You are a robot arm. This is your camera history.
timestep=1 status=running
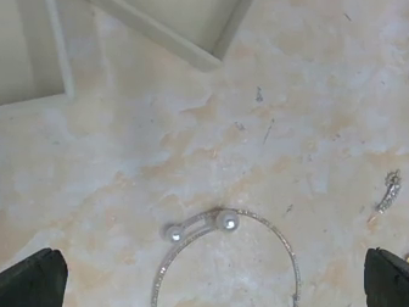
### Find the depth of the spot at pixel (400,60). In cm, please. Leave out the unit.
40.1

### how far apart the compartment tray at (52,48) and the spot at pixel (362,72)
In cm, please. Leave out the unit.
22.6

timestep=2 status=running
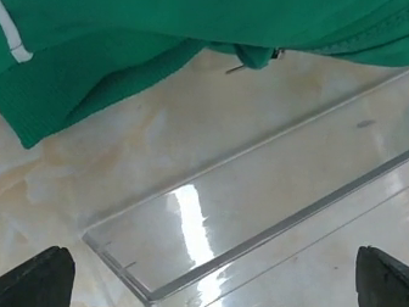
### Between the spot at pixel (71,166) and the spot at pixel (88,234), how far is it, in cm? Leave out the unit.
3.0

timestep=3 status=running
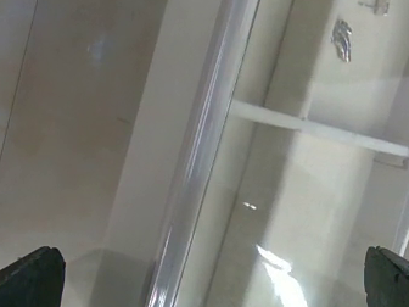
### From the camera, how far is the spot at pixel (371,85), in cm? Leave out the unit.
20.9

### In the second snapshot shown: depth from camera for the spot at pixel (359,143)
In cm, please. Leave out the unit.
27.6

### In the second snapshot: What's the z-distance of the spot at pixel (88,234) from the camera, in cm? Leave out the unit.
22.5

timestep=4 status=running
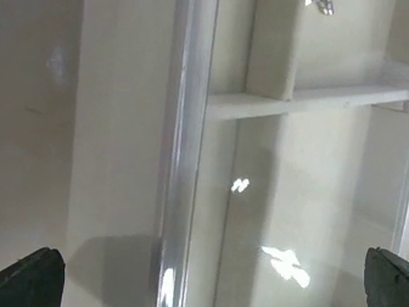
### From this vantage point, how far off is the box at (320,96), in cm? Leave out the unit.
18.9

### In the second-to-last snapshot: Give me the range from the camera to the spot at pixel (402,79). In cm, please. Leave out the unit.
21.9

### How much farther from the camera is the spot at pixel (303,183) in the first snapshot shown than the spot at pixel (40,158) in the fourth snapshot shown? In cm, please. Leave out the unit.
16.3

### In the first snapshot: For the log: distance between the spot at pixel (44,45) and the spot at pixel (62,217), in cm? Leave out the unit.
10.1

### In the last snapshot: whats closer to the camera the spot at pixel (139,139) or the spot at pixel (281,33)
spot at pixel (139,139)

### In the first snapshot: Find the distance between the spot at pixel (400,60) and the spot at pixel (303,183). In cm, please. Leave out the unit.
12.4

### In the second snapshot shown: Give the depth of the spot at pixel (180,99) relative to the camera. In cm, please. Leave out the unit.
23.9

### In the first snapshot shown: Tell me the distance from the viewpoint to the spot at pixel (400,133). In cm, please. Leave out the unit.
40.0

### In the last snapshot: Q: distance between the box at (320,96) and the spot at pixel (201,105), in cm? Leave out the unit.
8.3

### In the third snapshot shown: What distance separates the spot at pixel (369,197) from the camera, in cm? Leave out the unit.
22.3

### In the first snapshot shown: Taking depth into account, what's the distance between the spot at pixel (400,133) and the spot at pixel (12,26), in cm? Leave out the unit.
28.1

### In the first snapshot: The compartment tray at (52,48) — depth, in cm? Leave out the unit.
26.9

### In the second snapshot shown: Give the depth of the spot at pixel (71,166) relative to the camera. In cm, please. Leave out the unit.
22.2

